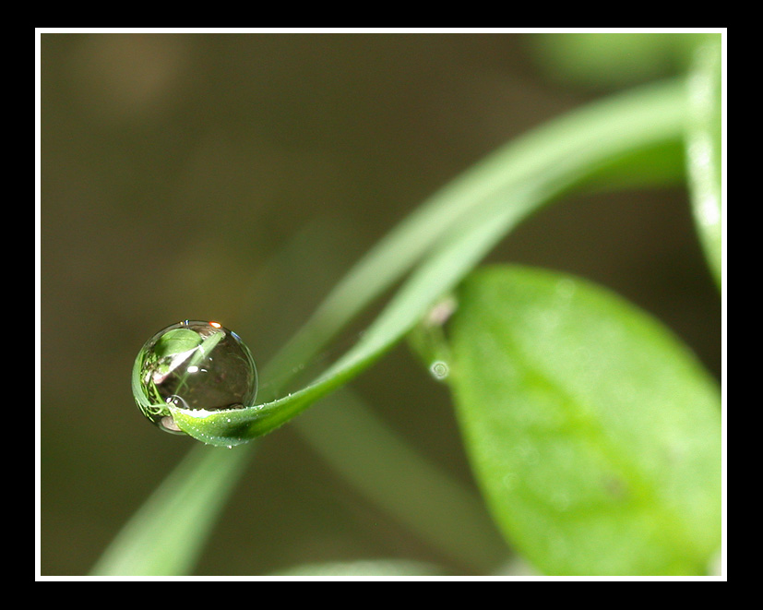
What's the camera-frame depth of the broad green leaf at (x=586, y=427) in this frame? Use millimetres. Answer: 38
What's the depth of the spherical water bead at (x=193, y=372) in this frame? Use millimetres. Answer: 33
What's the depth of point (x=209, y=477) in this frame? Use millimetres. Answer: 41
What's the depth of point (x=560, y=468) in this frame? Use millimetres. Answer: 37
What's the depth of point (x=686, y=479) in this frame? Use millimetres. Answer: 37
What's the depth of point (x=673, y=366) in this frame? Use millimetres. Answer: 38
